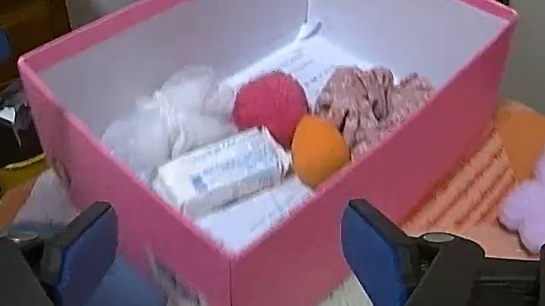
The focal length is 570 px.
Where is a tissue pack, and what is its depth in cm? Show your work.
Location: (222, 179)
Edges: (210, 144), (235, 201)
Span in pixels = √((235 - 210)² + (201 - 144)²) = 62 px
Physical span ≈ 4.4 cm
Distance = focal length × physical span / span in pixels = 570 × 4.4 / 62 = 40.5 cm
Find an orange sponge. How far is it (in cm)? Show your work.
Location: (317, 150)
Edges: (291, 166), (338, 130)
Span in pixels = √((338 - 291)² + (166 - 130)²) = 59 px
Physical span ≈ 4.1 cm
Distance = focal length × physical span / span in pixels = 570 × 4.1 / 59 = 39.6 cm
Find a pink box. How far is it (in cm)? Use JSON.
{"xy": [298, 288], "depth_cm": 28.2}
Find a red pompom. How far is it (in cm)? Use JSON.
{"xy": [269, 101], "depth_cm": 41.7}
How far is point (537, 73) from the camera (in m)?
1.06
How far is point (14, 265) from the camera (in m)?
0.09
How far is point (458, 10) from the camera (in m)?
0.40
